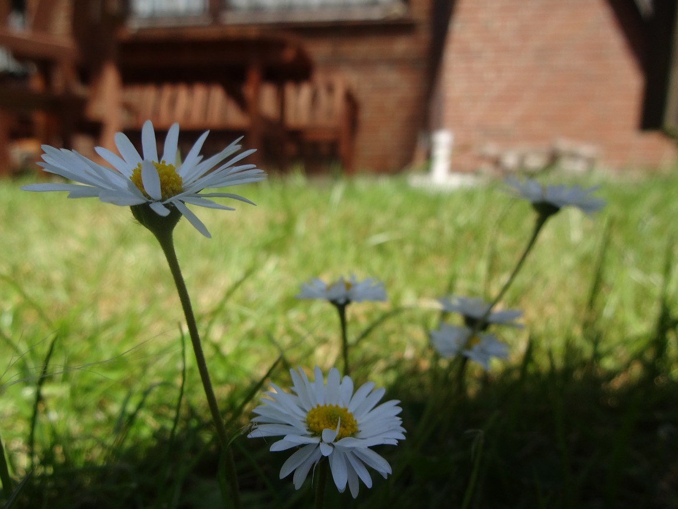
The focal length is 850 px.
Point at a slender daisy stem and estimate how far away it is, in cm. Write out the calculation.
Pixel: (515, 269)
Opposite edges: (477, 331), (547, 215)
Span in pixels = sqrt((547 - 477)^2 + (331 - 215)^2) = 135 px
True span: about 2.8 cm
Depth = focal length * true span / span in pixels = 850 * 2.8 / 135 = 17.6 cm
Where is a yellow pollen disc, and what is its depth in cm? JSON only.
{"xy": [331, 420], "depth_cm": 13.2}
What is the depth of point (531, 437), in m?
0.204
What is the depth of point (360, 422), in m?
0.136
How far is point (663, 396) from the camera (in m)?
0.216
